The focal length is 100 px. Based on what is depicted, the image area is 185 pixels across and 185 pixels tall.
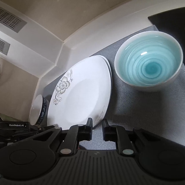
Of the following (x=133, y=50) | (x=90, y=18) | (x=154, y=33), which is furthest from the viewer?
(x=90, y=18)

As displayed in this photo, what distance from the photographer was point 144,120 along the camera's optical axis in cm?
15.7

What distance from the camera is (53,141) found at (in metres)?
0.068

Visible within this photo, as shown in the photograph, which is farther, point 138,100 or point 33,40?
point 33,40

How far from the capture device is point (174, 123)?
0.398 feet

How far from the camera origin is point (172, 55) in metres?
0.140

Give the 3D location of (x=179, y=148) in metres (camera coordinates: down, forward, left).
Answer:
(0.036, 0.045, -0.057)

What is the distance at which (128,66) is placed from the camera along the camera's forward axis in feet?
0.638

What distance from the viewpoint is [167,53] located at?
0.494 ft

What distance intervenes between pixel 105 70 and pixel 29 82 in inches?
14.71

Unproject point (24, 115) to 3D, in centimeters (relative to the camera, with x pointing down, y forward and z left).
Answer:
(9.5, 37.7, 28.8)

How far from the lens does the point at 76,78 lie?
32.0cm

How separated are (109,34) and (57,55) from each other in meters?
0.226

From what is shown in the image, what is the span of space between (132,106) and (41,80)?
16.98 inches

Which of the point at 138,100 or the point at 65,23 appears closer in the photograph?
the point at 138,100

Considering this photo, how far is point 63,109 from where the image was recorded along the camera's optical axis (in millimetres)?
301

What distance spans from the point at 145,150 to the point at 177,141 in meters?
0.112

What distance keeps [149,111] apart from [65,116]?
8.39 inches

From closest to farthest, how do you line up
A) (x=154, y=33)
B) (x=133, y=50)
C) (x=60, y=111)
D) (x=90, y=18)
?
1. (x=154, y=33)
2. (x=133, y=50)
3. (x=60, y=111)
4. (x=90, y=18)

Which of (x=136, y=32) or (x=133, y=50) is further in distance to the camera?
(x=136, y=32)

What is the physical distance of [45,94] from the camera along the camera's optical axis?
0.425 m

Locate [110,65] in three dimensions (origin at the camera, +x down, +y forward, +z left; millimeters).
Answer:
(-66, 252, -43)

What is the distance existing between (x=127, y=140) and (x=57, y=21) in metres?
0.471
